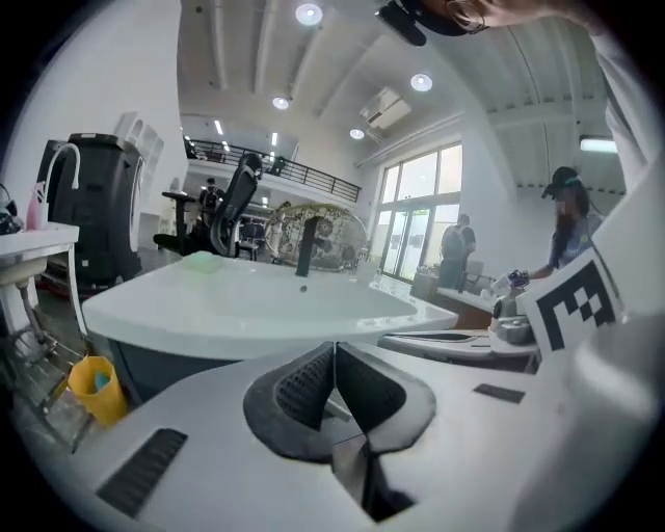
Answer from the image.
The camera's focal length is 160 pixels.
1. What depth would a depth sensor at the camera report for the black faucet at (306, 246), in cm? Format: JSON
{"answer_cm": 48}
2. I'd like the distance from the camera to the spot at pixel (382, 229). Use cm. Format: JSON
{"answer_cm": 541}
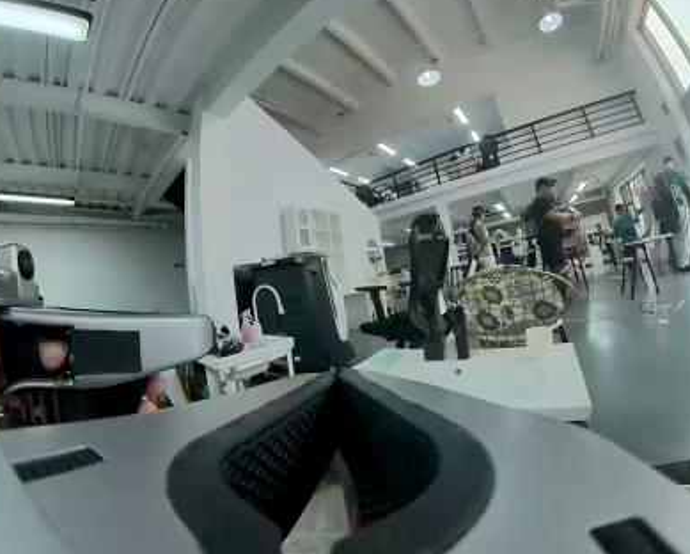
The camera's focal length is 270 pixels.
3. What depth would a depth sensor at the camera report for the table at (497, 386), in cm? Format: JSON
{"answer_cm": 61}
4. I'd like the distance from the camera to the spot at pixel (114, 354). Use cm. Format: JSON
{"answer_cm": 9}
